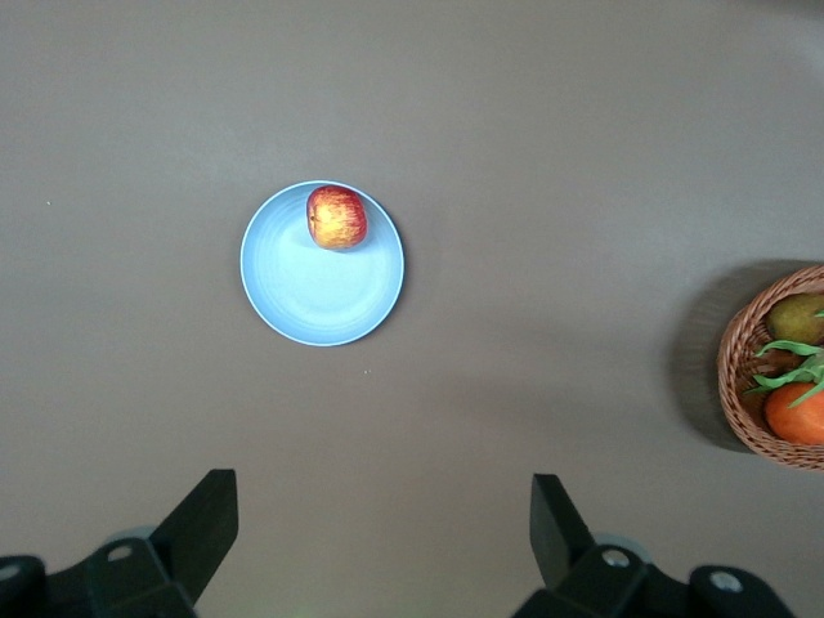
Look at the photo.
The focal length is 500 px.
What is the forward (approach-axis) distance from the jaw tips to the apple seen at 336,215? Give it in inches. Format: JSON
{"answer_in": 15.7}

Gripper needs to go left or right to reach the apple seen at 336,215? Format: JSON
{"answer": "left"}

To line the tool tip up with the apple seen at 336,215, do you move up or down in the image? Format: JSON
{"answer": "up"}

